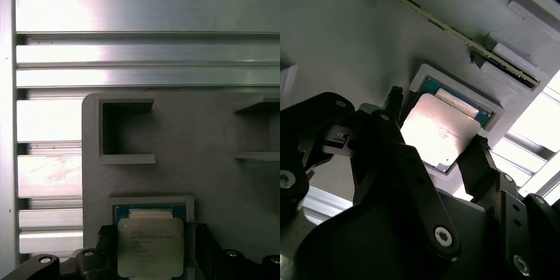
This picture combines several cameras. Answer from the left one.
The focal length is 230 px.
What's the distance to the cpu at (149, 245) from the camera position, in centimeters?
14.5 centimeters
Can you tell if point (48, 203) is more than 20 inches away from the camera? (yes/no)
No
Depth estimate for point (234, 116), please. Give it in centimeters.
16.6 centimeters
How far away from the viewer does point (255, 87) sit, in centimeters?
17.5 centimeters
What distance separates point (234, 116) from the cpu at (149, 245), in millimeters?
107 millimeters
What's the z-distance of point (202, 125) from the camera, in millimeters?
166 millimeters
